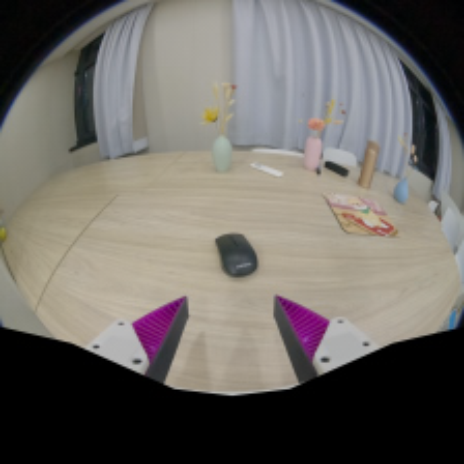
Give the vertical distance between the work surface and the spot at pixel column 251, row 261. 2.8 cm.
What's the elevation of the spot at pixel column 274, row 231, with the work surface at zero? 0.0 cm.
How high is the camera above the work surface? 24.8 cm.
